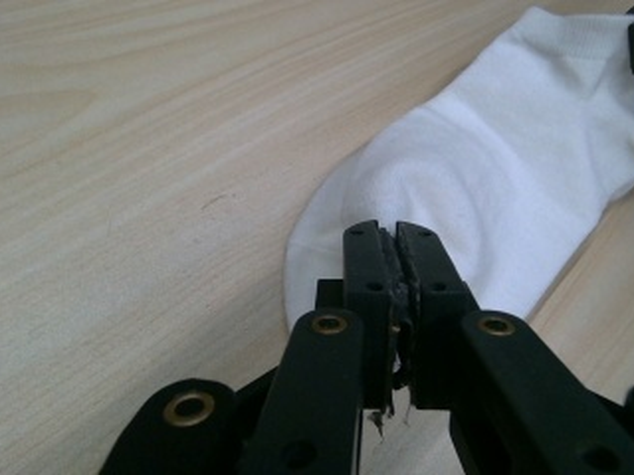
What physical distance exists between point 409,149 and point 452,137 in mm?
26

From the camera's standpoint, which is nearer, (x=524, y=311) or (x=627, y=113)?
(x=524, y=311)

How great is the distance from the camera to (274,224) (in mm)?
147

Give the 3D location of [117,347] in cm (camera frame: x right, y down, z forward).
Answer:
(-5.3, 2.9, 11.9)

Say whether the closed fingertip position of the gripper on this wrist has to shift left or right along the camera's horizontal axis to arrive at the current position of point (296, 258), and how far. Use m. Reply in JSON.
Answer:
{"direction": "left", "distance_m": 0.025}

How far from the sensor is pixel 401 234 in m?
0.097

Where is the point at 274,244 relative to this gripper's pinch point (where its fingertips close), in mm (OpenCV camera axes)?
(-32, -5, 30)

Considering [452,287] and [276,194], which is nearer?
[452,287]

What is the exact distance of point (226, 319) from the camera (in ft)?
0.421

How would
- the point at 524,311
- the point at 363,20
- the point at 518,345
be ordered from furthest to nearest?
the point at 363,20 > the point at 524,311 > the point at 518,345

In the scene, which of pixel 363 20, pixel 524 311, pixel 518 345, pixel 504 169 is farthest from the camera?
pixel 363 20

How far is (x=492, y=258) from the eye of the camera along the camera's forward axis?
0.470 ft

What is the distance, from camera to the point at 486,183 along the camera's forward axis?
159mm

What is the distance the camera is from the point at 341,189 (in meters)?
0.153

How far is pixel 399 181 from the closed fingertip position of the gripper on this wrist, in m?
0.031

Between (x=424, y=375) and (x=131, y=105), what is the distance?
13.8 cm

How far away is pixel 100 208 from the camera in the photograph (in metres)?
0.137

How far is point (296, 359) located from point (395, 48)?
18.6cm

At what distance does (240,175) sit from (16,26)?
0.325 ft

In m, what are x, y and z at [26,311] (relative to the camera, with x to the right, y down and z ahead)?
(-0.076, 0.020, 0.119)

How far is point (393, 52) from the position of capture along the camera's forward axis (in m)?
0.205

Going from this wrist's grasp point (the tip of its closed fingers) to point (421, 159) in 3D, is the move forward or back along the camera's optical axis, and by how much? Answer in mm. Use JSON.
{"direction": "forward", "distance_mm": 32}

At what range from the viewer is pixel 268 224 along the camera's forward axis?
146 millimetres

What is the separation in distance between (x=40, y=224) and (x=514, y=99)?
177mm

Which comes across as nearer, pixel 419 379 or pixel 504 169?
pixel 419 379

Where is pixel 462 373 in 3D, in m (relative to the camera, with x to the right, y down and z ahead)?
(0.024, 0.022, 0.068)

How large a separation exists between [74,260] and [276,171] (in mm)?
69
